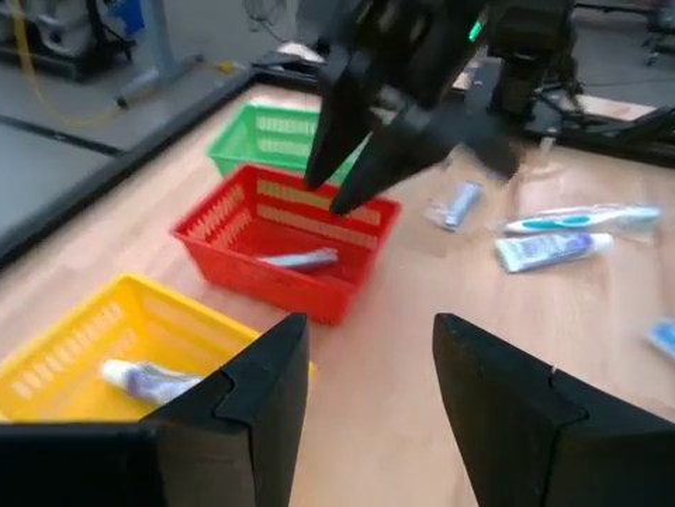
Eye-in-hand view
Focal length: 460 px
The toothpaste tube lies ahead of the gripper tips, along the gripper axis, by 14.5 centimeters.
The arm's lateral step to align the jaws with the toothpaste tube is 12.7 centimeters left.
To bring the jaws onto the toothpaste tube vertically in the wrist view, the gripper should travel 11.4 centimeters down.
